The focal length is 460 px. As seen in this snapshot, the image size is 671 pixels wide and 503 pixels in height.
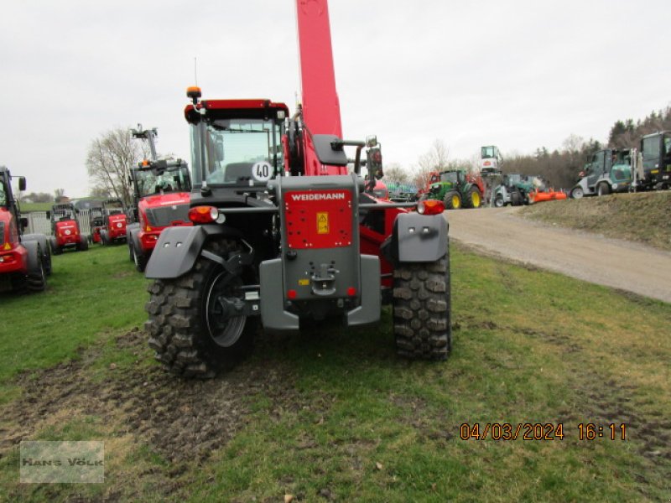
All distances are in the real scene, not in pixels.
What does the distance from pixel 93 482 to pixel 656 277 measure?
32.2 ft

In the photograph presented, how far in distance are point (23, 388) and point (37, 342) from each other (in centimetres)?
158

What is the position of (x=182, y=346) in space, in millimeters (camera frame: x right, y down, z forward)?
(-1198, 745, 3617)

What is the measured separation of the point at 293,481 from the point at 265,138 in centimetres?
365

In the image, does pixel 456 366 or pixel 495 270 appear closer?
pixel 456 366

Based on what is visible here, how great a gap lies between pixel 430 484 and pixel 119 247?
1924 cm

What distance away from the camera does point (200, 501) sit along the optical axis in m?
2.42

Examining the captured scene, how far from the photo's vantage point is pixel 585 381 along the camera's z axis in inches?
145

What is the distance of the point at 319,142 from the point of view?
4.20 metres

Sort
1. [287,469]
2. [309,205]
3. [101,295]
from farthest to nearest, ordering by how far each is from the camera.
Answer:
[101,295] → [309,205] → [287,469]

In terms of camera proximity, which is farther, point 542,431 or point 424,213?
point 424,213

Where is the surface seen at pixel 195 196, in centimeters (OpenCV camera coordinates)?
(-141, -55, 463)

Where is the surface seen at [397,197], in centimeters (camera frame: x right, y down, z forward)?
(78, -69, 588)

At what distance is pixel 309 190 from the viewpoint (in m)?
3.46

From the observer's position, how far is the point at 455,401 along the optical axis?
132 inches

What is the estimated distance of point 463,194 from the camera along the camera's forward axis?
25.5 meters

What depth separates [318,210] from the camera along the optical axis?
3469 mm

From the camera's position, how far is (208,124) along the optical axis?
16.3 ft

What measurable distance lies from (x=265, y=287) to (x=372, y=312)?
2.79 ft

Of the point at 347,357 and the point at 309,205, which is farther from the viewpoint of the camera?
the point at 347,357

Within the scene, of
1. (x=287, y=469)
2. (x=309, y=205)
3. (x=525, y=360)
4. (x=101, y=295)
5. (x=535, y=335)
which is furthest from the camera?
(x=101, y=295)

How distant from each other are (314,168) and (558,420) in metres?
3.37

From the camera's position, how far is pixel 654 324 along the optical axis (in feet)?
18.7
